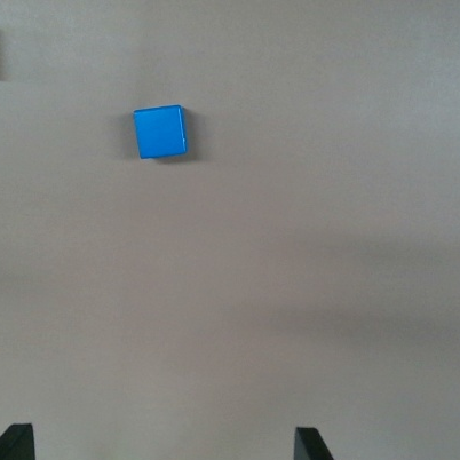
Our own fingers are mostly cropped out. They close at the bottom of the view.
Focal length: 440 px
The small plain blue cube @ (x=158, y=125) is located 0.369 m from the end effector's fingertips.
